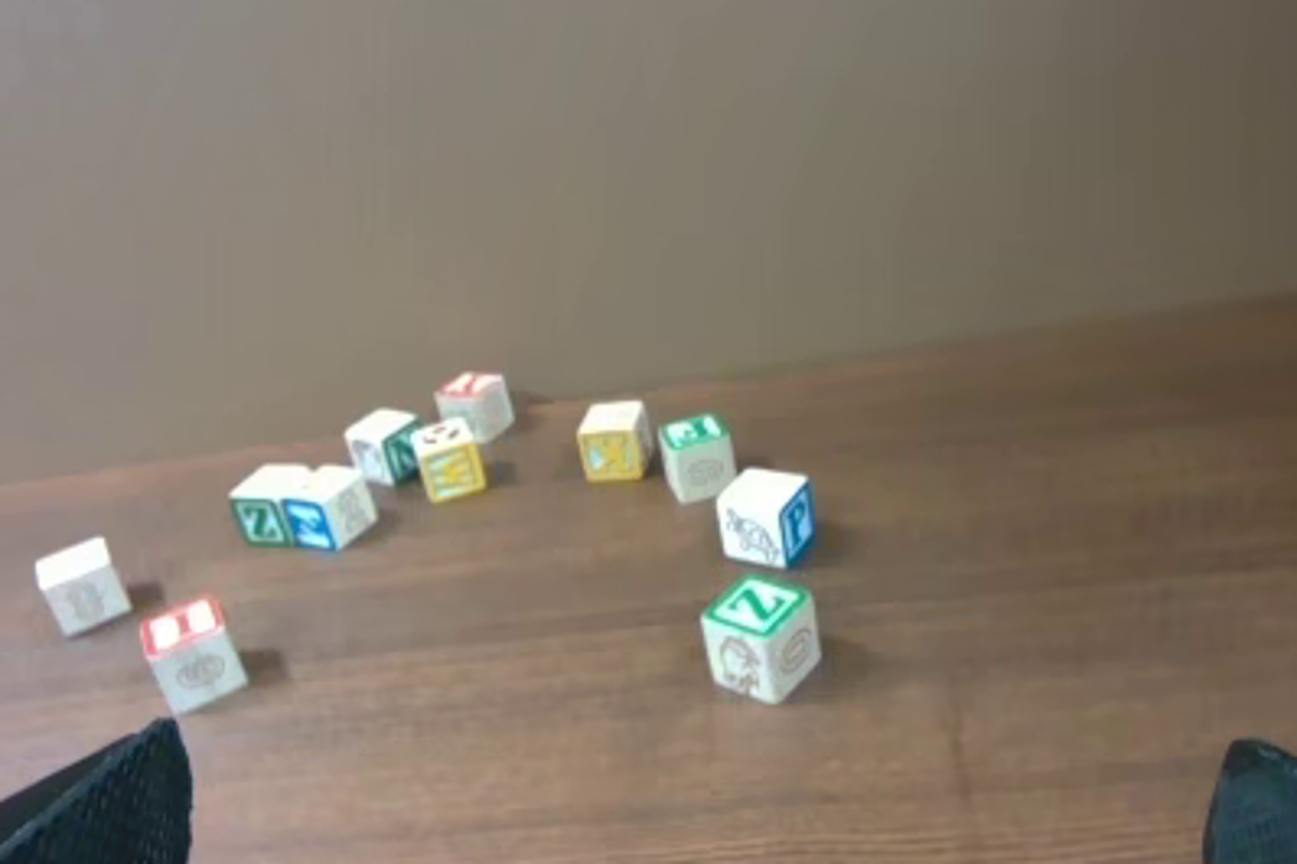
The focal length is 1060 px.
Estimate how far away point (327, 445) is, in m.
0.64
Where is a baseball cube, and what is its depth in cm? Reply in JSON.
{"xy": [764, 617], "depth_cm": 37.1}
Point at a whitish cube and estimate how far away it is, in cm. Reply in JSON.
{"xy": [764, 503], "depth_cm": 44.3}
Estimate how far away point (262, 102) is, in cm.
57.3
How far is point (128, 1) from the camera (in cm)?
55.1
